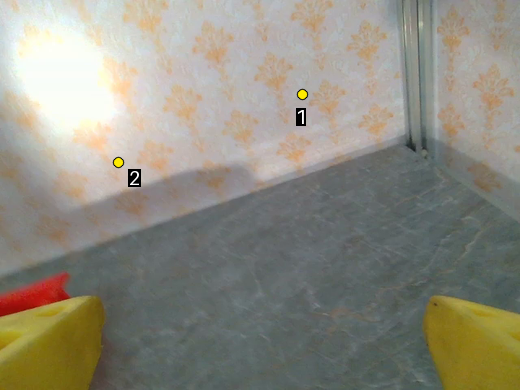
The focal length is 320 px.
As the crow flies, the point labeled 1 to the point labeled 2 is 30.6 centimeters.
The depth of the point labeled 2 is 49.6 centimeters.
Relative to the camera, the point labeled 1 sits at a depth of 48.8 centimeters.
